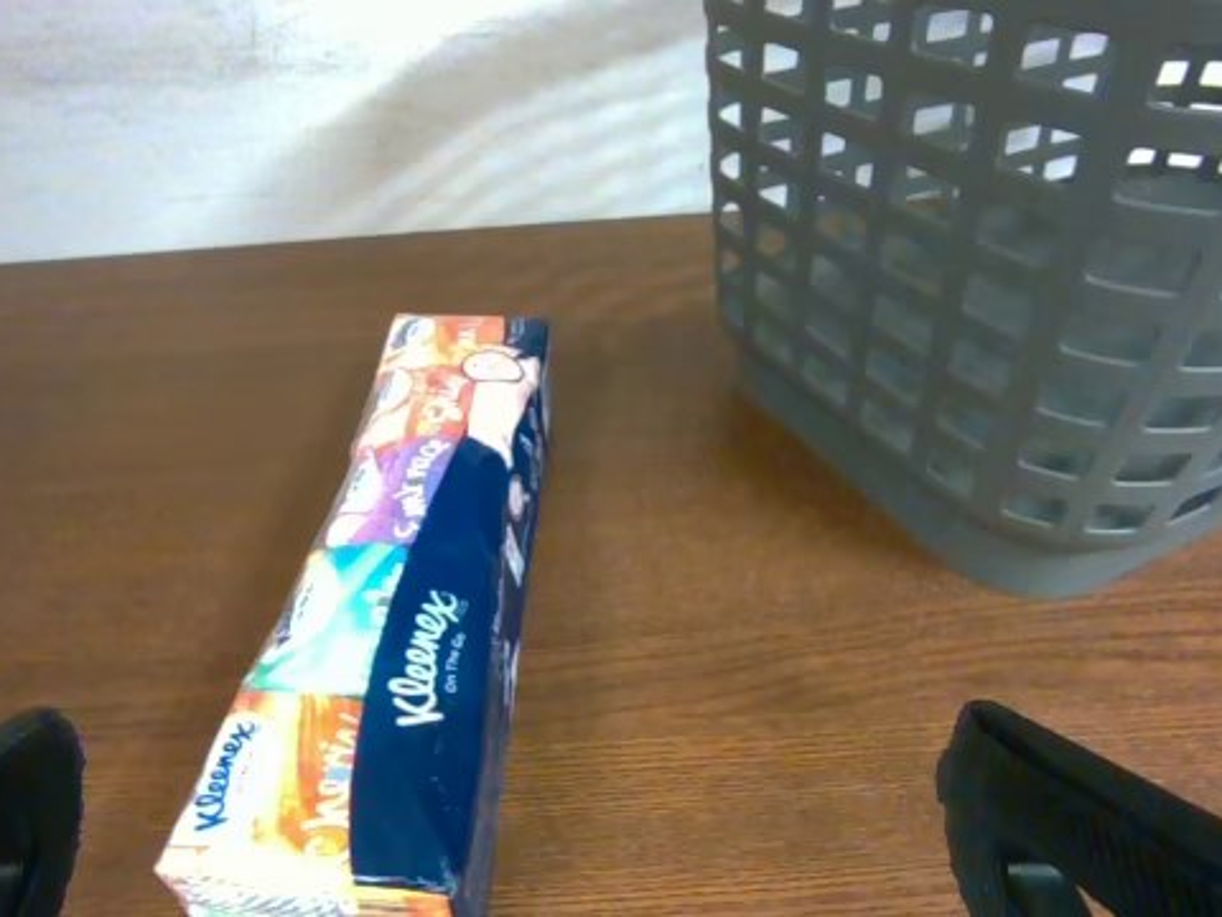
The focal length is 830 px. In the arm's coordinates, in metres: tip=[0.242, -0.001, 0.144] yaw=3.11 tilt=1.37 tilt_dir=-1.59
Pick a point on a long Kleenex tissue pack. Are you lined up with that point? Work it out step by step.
Long Kleenex tissue pack: at (403, 635)
Where the gripper would land if lowered vertically: below the image
Error right in the image ≈ -0.043 m
Error up in the image ≈ 0.101 m
Image right, in the arm's axes = (cos(yaw), sin(yaw)) = (cos(3.11), sin(3.11)) = (-1.000, 0.032)
Image up, in the arm's axes = (-sin(yaw), cos(yaw)) = (-0.032, -1.000)
Move = error right · image right + error up · image up = -0.043 · (-1.000, 0.032) + 0.101 · (-0.032, -1.000) = (0.040, -0.102) m
New position = tip + move = (0.242, -0.001) + (0.040, -0.102) = (0.282, -0.103) m
Length of the move = √(0.040² + (-0.102)²) = 0.110 m
Lined up (within 0.02 m)? 0.110 ≥ 0.02, so no
